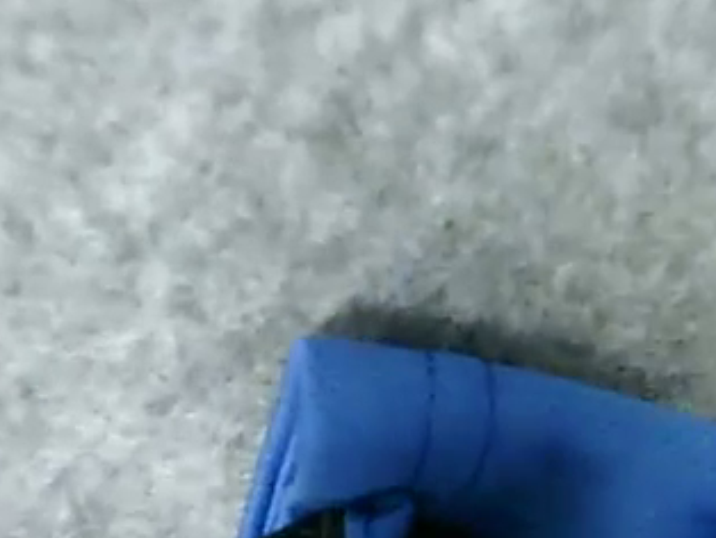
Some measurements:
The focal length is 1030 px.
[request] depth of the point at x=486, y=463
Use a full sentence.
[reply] In this image, the depth of the point at x=486, y=463 is roughly 10.6 cm.
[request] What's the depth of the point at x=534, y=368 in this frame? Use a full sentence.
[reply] The estimated depth of the point at x=534, y=368 from the camera is 10.6 cm.
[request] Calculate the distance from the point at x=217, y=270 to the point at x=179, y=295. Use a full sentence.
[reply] A string stretched from the point at x=217, y=270 to the point at x=179, y=295 would measure 0.5 cm.
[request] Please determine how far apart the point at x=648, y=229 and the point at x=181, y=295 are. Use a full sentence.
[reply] In the real scene, the point at x=648, y=229 and the point at x=181, y=295 are separated by 4.7 cm, point to point.
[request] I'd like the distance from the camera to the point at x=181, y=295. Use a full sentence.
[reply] The estimated depth of the point at x=181, y=295 from the camera is 10.6 cm.
